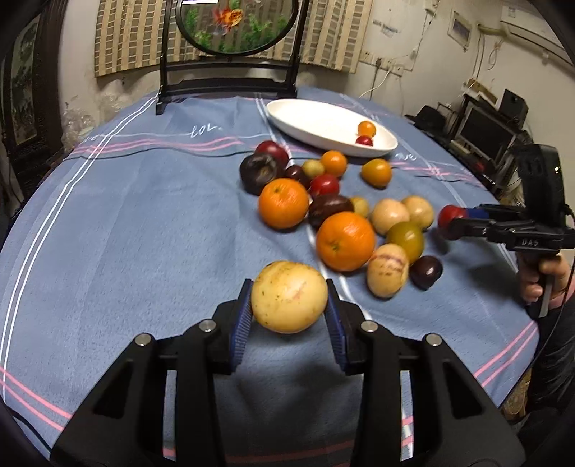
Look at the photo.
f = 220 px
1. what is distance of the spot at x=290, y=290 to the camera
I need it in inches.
3.7 in
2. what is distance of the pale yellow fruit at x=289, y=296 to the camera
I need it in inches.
3.6 in
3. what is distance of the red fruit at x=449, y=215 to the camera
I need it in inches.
7.2 in
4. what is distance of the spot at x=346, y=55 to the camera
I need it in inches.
33.7 in
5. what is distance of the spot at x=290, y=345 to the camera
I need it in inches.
4.8 in
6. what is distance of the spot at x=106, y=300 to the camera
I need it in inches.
4.5 in
